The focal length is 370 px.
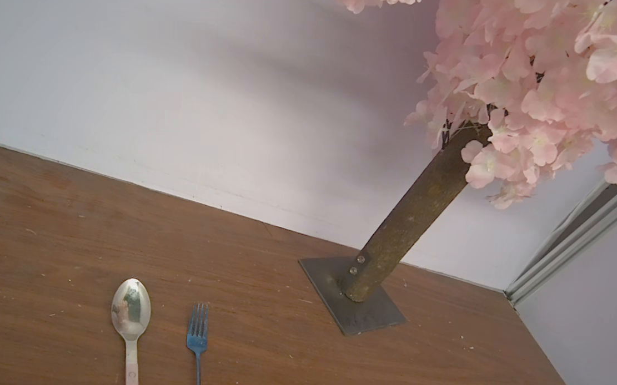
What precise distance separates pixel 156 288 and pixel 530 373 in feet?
2.314

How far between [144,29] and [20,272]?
33.2 cm

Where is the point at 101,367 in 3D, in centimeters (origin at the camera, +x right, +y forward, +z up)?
(-20.8, 33.0, -16.4)

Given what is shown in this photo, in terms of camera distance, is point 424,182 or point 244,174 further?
point 244,174

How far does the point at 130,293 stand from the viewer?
38.4cm

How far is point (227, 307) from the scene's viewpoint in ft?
1.570

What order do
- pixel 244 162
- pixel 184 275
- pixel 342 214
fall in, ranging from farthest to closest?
pixel 342 214, pixel 244 162, pixel 184 275

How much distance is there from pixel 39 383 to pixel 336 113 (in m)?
0.525

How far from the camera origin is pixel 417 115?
0.507 m

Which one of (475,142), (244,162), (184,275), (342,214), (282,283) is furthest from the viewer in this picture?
(342,214)

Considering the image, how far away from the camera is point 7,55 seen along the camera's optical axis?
0.482 m

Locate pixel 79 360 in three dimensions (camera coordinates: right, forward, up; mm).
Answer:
(-228, 325, -156)

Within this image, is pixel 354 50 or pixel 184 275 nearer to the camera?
pixel 184 275

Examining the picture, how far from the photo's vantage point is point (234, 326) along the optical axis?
1.500ft

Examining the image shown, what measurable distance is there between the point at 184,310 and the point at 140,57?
0.334m

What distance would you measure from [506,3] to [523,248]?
2.234 ft

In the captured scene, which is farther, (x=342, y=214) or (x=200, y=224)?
(x=342, y=214)

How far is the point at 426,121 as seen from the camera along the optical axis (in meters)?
0.498

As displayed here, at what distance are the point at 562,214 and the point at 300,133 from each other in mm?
612

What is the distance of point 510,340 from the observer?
78.9 centimetres

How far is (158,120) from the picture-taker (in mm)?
566

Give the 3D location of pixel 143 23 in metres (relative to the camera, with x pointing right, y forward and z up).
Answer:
(-0.223, 0.509, 0.207)

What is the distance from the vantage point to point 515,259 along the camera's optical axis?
0.914 meters
